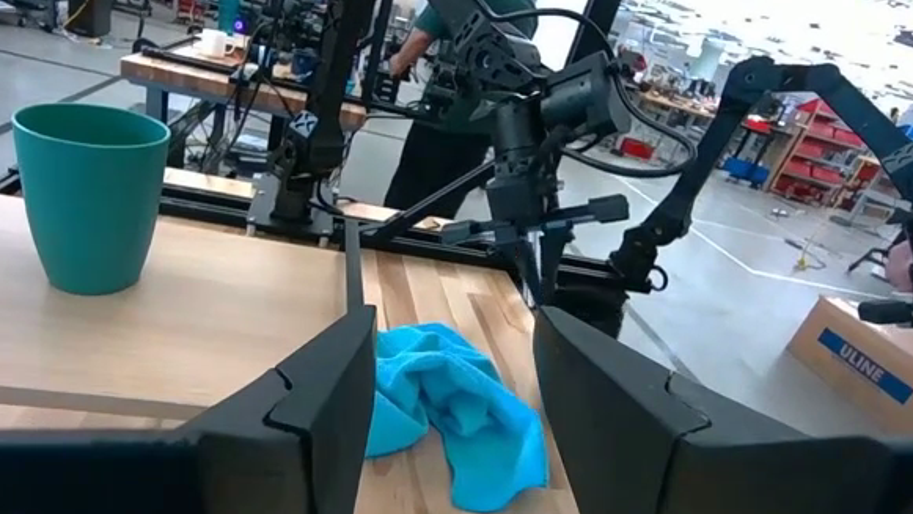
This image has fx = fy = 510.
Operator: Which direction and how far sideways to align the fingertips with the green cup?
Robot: Just about 7.2 inches left.
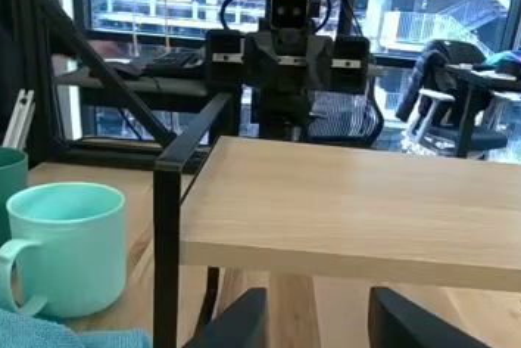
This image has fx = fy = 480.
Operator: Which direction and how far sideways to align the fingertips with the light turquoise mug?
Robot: Just about 6.6 inches left.
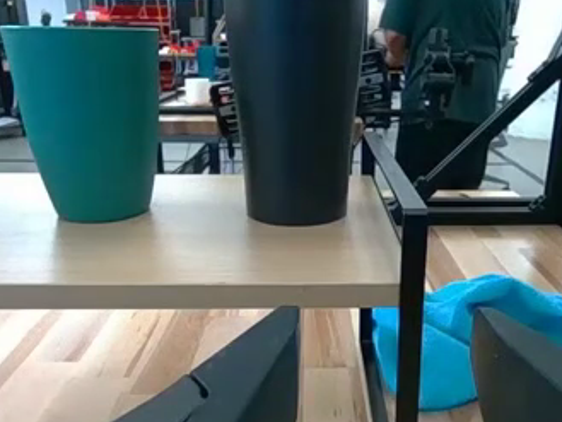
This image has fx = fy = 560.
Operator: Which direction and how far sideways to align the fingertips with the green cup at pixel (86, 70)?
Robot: Just about 5.4 inches left.
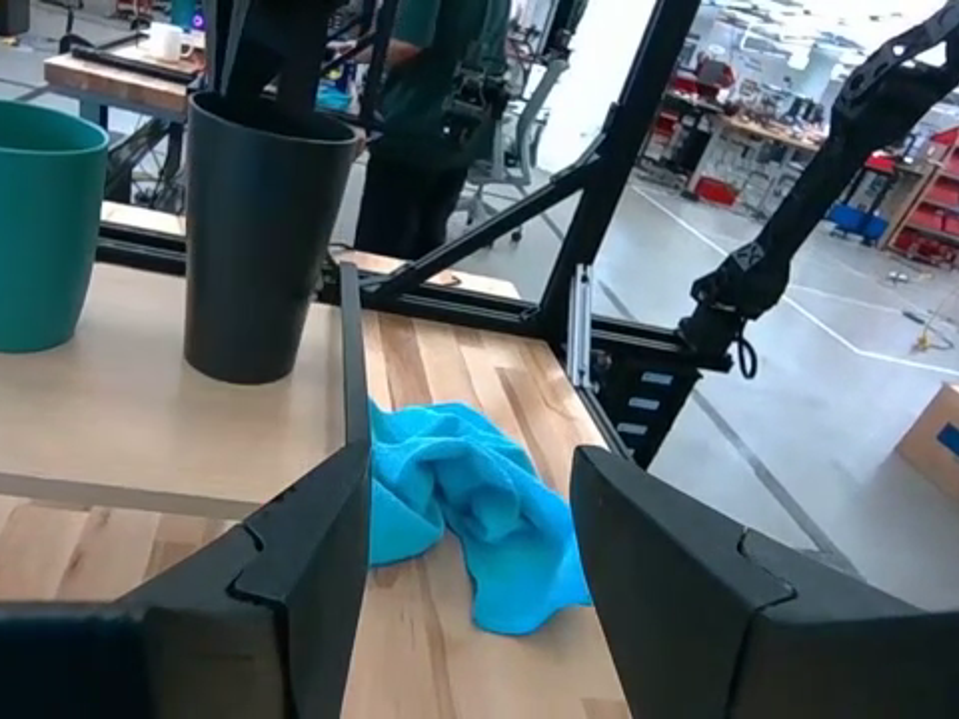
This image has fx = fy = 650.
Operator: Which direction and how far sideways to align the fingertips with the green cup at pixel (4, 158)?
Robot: Just about 6.9 inches left.
